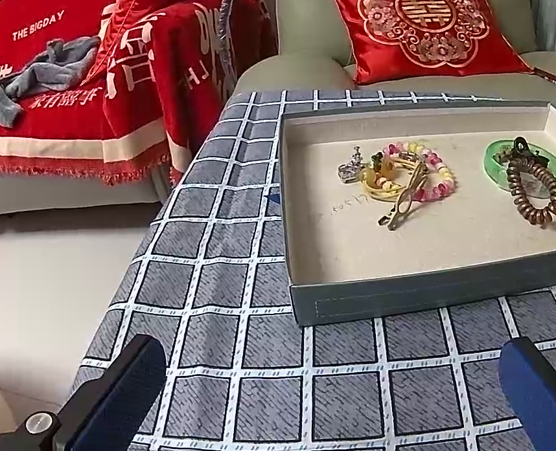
depth to the checked tablecloth @ (358,428) = 17.2 centimetres
the spot at (48,246) range from camera = 122.0 centimetres
distance camera to the spot at (101,16) = 125.9 centimetres
the spot at (355,16) depth = 83.7 centimetres
